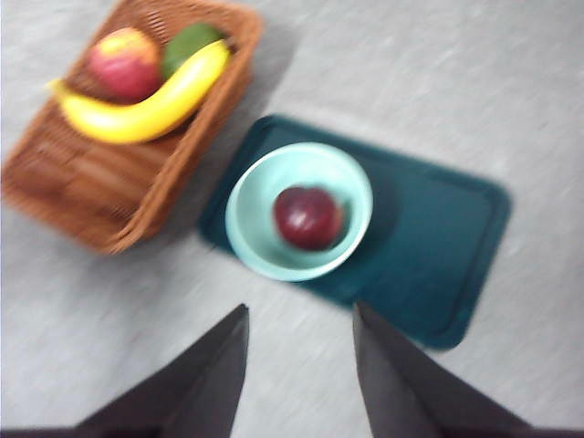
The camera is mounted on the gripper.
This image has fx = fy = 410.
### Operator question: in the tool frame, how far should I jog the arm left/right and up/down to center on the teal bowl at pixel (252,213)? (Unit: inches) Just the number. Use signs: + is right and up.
-1.7, -2.3

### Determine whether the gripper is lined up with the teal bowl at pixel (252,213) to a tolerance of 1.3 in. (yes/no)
No.

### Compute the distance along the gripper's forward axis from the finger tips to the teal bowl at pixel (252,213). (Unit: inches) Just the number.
9.6

